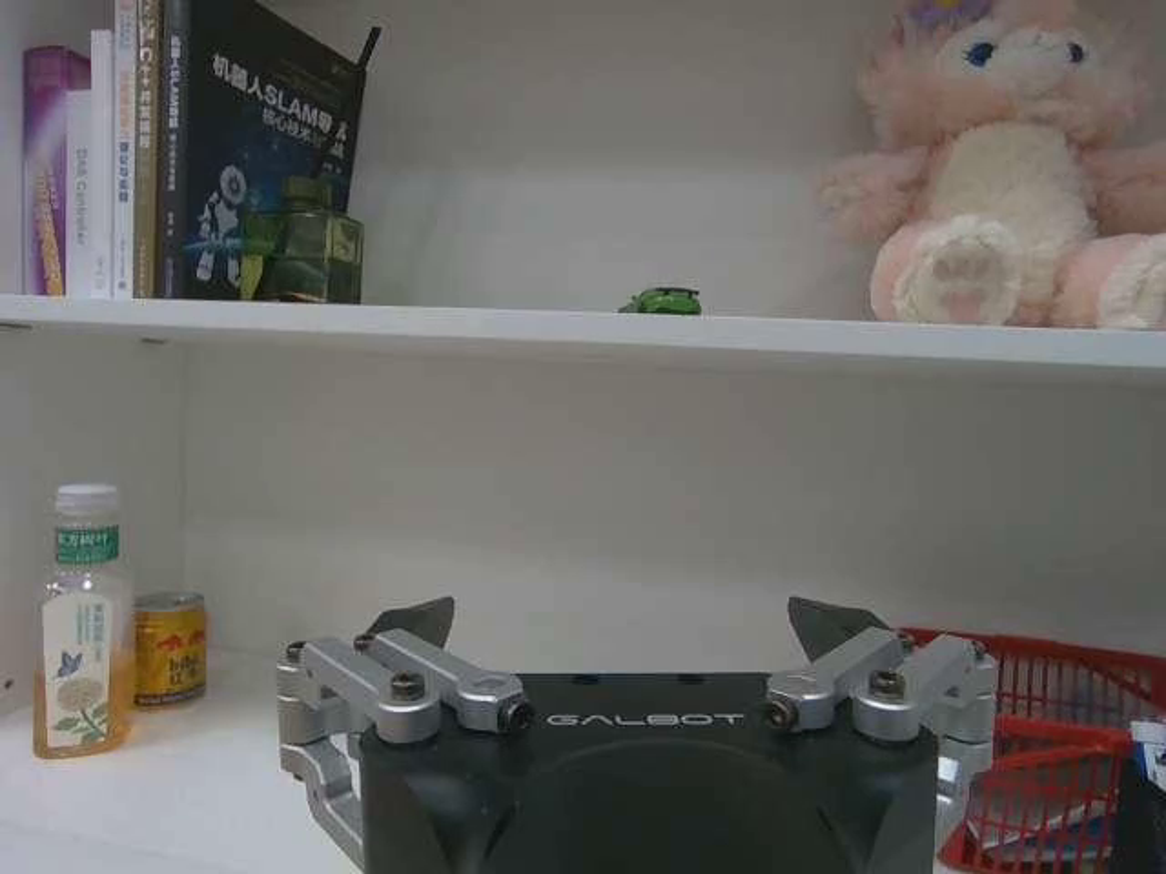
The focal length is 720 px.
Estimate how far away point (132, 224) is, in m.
0.549
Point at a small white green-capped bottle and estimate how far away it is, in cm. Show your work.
Position in the image: (79, 619)
Endpoints: (83, 485), (83, 756)
Size in pixels = 756 - 485 = 271 px
Real size ≈ 20.5 cm
Depth = focal length * real size / size in pixels = 720 * 20.5 / 271 = 54.5 cm
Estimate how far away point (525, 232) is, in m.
0.672
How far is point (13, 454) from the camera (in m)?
0.585
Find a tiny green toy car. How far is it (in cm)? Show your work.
Position in the image: (660, 301)
Endpoints: (631, 299), (700, 302)
Size in pixels = sqrt((700 - 631)^2 + (302 - 299)^2) = 69 px
Real size ≈ 4.6 cm
Depth = focal length * real size / size in pixels = 720 * 4.6 / 69 = 48.0 cm
